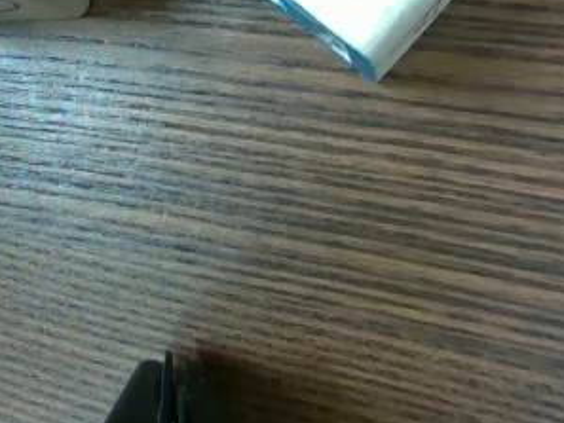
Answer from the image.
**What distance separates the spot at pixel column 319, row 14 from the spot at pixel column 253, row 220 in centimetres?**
4.0 centimeters

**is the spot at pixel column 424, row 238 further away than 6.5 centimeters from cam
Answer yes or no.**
yes

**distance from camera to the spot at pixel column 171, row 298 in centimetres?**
9.8 centimeters

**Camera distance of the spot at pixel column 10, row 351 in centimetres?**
10.3 centimeters

